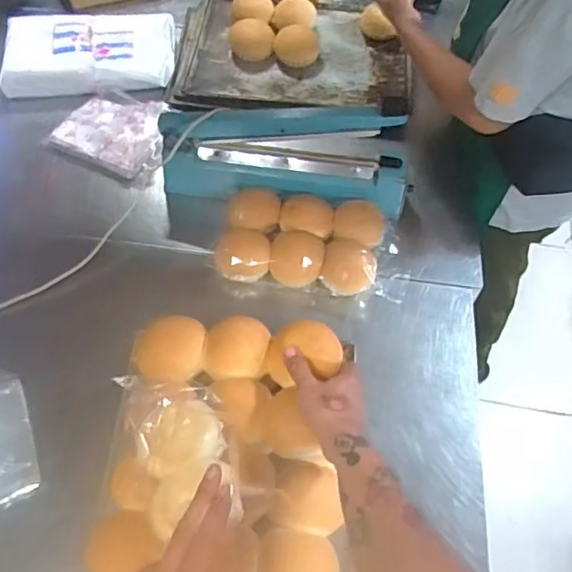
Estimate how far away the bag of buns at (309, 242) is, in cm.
95.5
